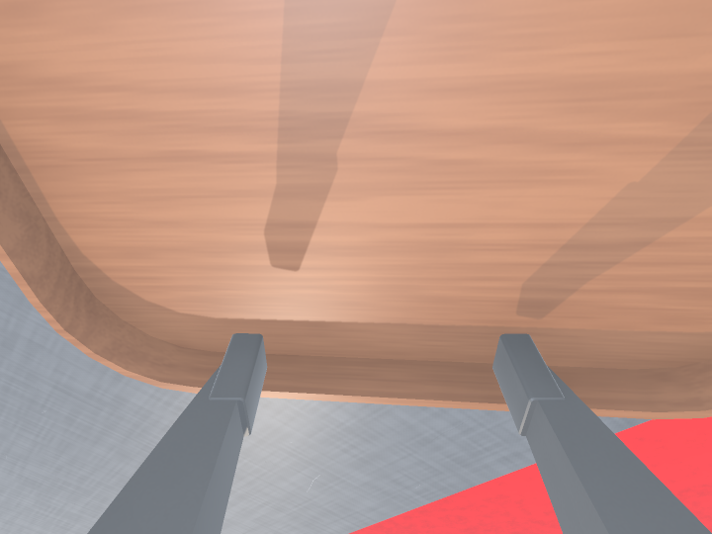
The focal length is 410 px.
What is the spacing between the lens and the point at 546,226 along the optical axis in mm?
125

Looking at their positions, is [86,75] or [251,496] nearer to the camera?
[86,75]

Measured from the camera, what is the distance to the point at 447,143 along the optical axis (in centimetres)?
11.4

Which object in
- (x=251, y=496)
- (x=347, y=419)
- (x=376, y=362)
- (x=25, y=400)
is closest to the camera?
(x=376, y=362)

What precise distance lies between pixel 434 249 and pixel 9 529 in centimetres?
46.5

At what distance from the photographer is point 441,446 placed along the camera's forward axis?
208 mm

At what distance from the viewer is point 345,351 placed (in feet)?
0.56

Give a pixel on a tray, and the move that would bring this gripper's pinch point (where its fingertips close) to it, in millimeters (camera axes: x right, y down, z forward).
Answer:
[368,192], offset (-5, -51, -17)

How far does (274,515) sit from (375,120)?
275mm

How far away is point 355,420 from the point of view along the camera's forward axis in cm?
20.3

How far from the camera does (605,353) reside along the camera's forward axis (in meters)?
0.15

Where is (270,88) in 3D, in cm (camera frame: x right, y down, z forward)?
(-2.3, -4.7, 11.0)

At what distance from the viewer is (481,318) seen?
0.15m

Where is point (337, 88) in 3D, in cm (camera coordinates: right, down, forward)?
(-0.5, -4.7, 10.8)

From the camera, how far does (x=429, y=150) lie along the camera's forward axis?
4.54 inches

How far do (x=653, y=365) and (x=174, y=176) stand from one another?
0.593 feet

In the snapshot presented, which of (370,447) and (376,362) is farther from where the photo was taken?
(370,447)

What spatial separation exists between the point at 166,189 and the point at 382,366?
0.10m
